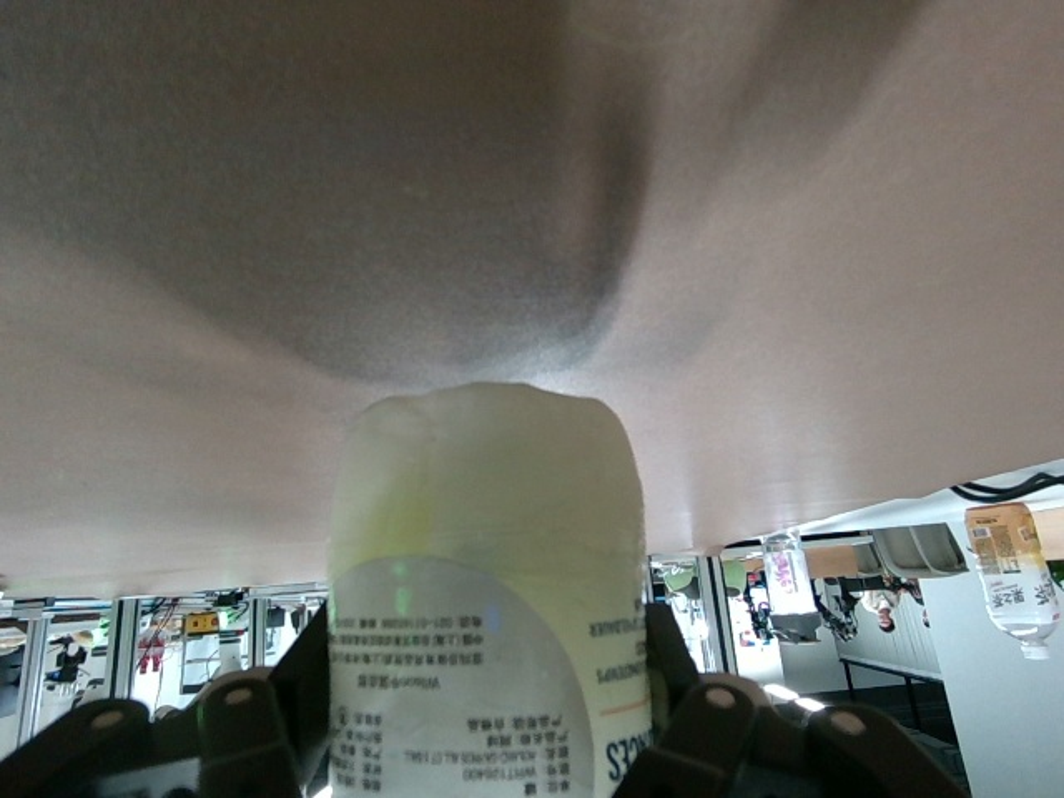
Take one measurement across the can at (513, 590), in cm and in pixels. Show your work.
Actual span ≈ 6.4 cm
Edge pixels: (330, 590), (644, 590)
Span in the image = 644 - 330 = 314 px
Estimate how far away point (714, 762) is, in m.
0.090
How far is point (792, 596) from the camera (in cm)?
115.7
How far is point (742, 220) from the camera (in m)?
0.109
